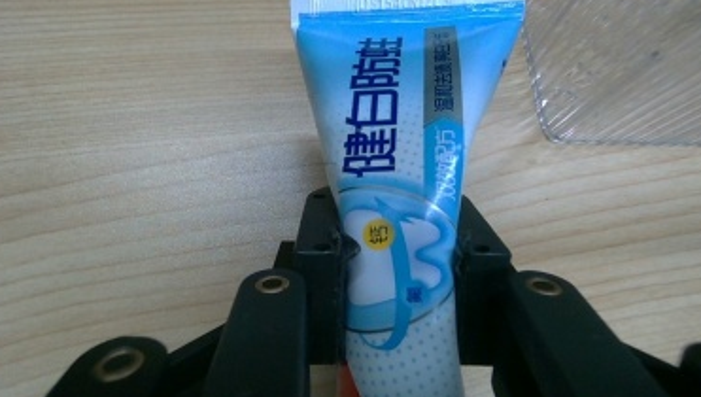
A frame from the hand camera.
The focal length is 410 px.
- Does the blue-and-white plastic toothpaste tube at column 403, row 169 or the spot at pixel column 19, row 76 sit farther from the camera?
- the spot at pixel column 19, row 76
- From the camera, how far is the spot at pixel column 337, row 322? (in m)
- 0.080 m
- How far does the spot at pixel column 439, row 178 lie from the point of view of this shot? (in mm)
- 80 mm
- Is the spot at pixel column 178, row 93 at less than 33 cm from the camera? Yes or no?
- yes
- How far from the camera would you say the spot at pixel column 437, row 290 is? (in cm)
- 7.8 cm
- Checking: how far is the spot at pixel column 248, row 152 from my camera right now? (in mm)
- 140 mm
